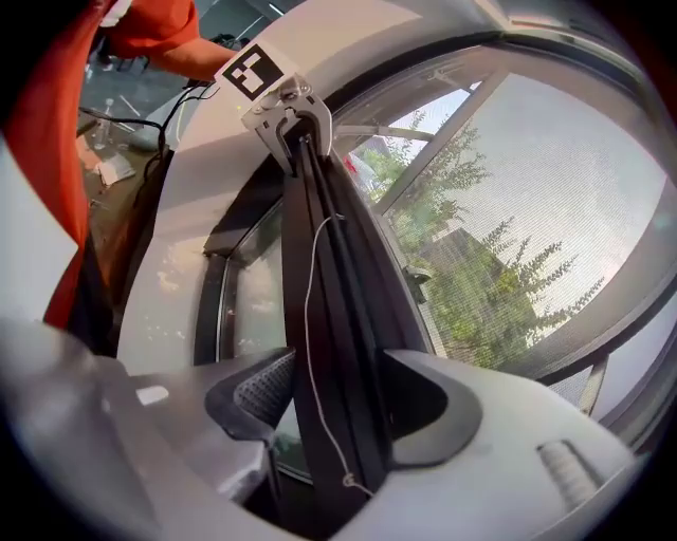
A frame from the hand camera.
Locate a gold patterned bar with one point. I don't see any gold patterned bar in this image.
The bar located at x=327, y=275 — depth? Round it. I'd say 11 centimeters.
